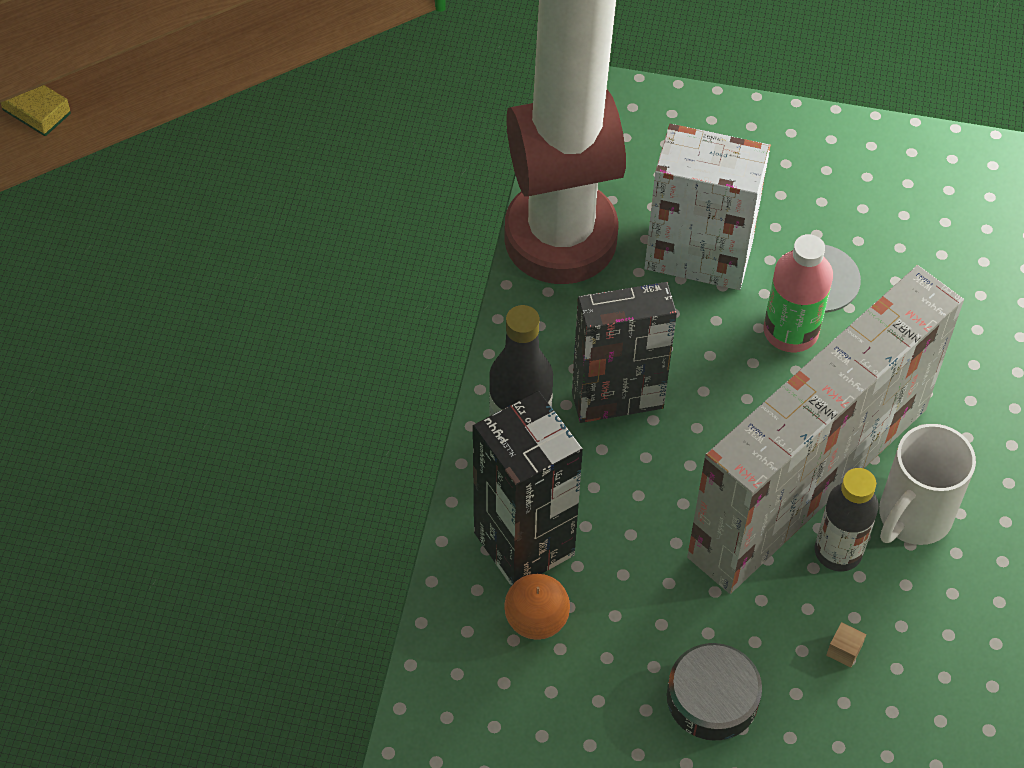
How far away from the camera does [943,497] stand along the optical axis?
1.87m

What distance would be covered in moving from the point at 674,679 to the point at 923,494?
0.954 feet

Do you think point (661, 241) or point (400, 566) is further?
point (400, 566)

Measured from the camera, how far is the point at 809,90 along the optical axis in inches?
126.40

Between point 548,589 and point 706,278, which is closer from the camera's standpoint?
point 548,589

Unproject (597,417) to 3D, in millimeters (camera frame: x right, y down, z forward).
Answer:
(86, 34, 2020)

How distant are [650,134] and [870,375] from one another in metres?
0.51

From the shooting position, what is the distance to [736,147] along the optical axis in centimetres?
200.6

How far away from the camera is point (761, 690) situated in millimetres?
1833

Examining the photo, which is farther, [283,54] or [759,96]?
[283,54]

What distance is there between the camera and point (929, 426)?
6.237ft

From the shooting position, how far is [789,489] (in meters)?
1.84

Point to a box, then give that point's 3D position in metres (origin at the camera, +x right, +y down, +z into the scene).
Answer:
(821, 428), at (0.276, 0.040, 1.793)

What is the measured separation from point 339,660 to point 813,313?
94.5cm

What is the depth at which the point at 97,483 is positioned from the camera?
2.81 meters

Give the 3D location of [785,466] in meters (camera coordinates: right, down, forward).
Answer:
(0.242, 0.073, 1.780)

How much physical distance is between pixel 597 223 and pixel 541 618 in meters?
0.47

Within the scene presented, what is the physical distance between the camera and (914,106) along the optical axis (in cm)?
319.5
